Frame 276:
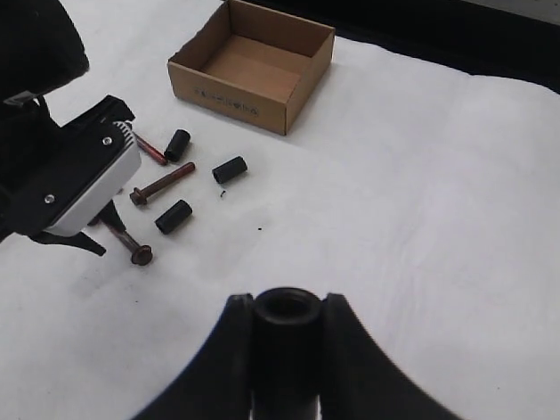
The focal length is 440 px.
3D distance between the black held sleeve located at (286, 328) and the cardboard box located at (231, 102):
39 cm
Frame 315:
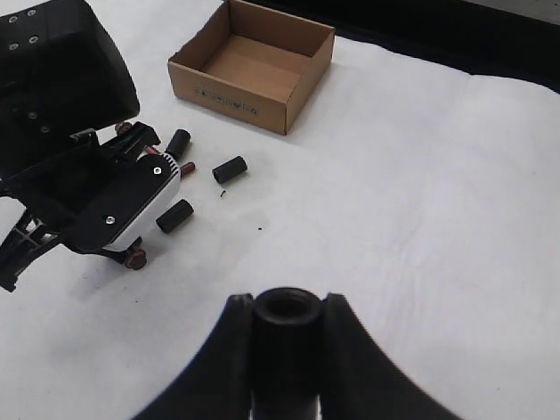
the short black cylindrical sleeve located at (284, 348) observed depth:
10 cm
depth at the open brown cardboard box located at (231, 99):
46 cm
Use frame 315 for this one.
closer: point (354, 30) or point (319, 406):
point (319, 406)
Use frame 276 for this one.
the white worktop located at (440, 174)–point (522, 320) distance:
15 cm
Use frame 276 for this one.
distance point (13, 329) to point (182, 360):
14 cm
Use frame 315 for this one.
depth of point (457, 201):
43 cm
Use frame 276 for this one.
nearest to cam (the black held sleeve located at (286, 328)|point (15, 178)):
the black held sleeve located at (286, 328)
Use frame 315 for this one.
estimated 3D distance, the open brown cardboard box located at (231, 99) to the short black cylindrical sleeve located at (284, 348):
39 cm
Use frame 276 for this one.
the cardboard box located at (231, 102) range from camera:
46 cm
